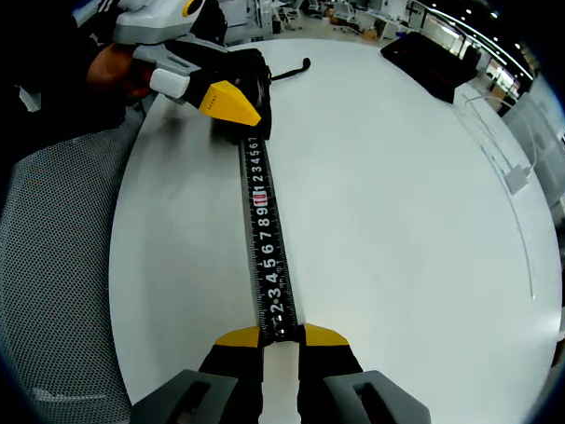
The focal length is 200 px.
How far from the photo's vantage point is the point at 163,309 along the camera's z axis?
0.398ft

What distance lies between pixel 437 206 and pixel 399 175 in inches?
2.00

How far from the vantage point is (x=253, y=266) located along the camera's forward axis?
0.126 meters

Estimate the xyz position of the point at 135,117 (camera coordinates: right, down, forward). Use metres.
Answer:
(-0.251, -0.169, 0.243)

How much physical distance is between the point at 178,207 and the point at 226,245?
0.195 ft

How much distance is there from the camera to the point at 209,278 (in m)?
0.132

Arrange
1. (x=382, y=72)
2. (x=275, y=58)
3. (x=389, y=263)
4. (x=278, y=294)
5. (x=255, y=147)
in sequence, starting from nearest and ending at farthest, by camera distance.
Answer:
(x=278, y=294) < (x=389, y=263) < (x=255, y=147) < (x=382, y=72) < (x=275, y=58)

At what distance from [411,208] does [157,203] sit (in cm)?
23.4

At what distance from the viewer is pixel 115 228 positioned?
152 mm

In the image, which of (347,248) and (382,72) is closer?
(347,248)

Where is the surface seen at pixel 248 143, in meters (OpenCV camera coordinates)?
(-0.032, -0.064, 0.177)

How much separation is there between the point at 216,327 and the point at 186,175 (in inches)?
5.34

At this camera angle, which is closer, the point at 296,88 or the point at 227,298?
the point at 227,298

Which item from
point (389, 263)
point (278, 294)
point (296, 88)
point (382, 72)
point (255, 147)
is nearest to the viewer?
point (278, 294)

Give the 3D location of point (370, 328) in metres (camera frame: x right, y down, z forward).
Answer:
(0.064, 0.082, 0.113)

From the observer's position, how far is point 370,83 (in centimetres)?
24.4

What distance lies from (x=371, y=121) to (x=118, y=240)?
30.2cm

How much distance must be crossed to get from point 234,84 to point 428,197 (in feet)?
0.684

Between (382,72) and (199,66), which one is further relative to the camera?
(382,72)

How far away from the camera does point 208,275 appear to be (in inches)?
5.24

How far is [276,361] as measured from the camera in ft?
0.350

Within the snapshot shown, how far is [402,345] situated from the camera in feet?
0.343

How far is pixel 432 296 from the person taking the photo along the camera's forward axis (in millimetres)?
118
